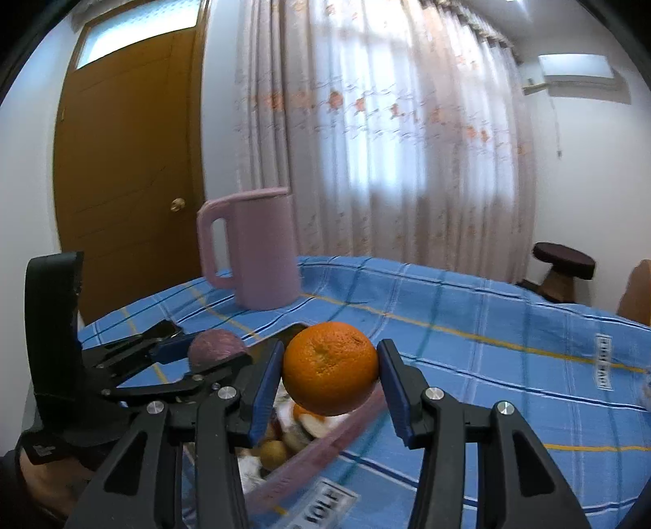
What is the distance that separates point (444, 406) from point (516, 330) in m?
0.327

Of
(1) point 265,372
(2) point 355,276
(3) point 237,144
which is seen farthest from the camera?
(3) point 237,144

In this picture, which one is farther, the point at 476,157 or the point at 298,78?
the point at 476,157

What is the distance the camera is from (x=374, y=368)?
0.353ft

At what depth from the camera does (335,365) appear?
0.334ft

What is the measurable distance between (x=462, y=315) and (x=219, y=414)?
1.210 feet

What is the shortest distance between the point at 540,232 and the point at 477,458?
8.220 ft

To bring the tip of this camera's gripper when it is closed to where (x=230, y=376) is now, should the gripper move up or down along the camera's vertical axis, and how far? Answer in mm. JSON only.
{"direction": "down", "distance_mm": 25}

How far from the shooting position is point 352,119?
3.274 ft

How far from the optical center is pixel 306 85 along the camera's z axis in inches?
33.66

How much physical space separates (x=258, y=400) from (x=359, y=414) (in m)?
0.146

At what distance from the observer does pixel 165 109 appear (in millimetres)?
723

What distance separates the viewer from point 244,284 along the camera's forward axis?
17.46 inches

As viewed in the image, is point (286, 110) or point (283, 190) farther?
point (286, 110)

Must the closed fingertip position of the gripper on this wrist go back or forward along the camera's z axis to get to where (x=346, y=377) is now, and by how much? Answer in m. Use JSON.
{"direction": "back", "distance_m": 0.028}

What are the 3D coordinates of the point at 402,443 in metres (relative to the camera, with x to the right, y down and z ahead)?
(0.069, 0.152, 0.189)

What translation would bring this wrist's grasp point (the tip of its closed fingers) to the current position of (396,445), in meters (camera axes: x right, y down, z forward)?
(0.062, 0.116, 0.059)

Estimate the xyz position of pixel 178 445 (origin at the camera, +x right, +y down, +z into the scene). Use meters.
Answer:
(-0.052, 0.057, 0.060)

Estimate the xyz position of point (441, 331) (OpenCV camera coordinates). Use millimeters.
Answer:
(170, 77, 342)

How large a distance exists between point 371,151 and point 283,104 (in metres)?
0.499

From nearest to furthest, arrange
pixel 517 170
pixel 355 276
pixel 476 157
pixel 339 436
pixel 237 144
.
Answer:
pixel 339 436 < pixel 355 276 < pixel 237 144 < pixel 476 157 < pixel 517 170

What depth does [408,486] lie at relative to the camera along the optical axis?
0.478 feet

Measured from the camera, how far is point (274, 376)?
0.324ft

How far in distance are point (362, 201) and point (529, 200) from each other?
175.7 cm

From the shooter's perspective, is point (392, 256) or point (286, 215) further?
point (392, 256)

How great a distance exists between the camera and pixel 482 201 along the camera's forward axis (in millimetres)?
1448

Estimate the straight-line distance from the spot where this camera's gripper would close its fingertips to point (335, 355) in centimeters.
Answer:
2.5
